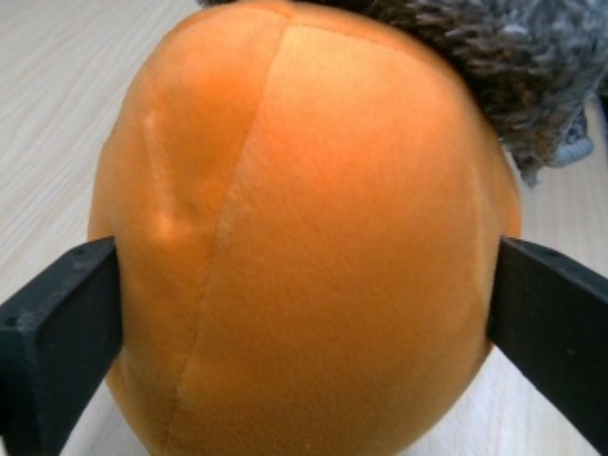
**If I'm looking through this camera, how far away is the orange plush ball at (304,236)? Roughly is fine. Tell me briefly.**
That's 65 mm.

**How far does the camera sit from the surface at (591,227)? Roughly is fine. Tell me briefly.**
I'd estimate 207 mm.

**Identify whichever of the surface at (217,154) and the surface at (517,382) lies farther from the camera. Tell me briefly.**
The surface at (517,382) is further.

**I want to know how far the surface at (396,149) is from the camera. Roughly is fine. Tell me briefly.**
Around 67 mm.

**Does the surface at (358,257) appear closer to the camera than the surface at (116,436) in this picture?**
yes

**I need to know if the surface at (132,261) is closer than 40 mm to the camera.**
no

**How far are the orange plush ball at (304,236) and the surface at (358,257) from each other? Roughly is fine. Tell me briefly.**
Looks like 9 mm.

